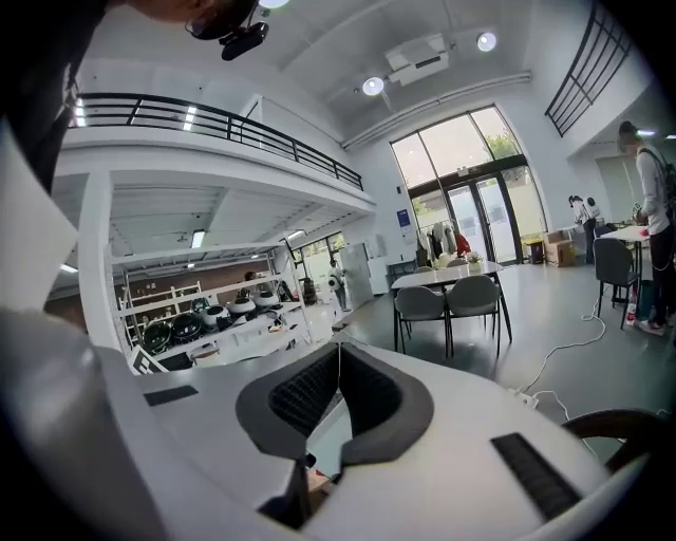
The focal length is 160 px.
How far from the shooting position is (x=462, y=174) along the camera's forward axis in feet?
10.887

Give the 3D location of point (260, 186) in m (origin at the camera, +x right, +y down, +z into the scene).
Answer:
(-1.108, -1.094, 1.954)

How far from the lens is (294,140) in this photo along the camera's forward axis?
104.10 inches

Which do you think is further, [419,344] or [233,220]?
[233,220]

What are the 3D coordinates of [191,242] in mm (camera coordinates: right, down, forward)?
(-3156, -483, 2656)

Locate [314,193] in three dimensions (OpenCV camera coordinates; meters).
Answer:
(-0.451, -1.244, 2.628)

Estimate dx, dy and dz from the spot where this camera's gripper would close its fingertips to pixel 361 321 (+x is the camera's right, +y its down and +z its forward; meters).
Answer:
(0.421, 1.029, 2.831)

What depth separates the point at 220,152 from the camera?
1395mm

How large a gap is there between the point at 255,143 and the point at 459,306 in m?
3.763

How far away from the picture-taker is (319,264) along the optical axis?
6.166 metres

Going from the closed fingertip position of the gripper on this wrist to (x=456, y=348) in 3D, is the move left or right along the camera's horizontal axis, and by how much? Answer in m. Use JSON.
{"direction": "right", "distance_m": 1.212}

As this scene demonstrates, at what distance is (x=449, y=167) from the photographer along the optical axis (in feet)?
11.408

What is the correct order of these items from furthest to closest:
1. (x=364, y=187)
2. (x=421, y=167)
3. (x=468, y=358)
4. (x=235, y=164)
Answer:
1. (x=364, y=187)
2. (x=421, y=167)
3. (x=235, y=164)
4. (x=468, y=358)

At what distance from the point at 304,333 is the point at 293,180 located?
231.9 centimetres

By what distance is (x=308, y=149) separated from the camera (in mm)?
3019

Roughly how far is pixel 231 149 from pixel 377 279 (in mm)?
4266

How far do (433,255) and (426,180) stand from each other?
7.067 ft

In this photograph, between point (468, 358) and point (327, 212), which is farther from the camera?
point (327, 212)

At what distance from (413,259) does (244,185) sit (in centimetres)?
420.3

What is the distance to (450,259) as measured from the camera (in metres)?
3.476

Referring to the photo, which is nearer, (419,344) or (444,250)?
(419,344)

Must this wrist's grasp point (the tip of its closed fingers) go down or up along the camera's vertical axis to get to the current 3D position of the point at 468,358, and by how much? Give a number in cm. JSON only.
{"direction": "down", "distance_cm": 81.1}

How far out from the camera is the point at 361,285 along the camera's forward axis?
466.9 cm

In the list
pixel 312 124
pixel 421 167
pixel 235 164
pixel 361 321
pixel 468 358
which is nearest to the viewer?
pixel 468 358

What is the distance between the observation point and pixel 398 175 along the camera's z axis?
13.719ft

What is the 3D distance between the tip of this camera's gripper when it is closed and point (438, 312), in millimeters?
1545

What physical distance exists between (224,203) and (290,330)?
2.141 meters
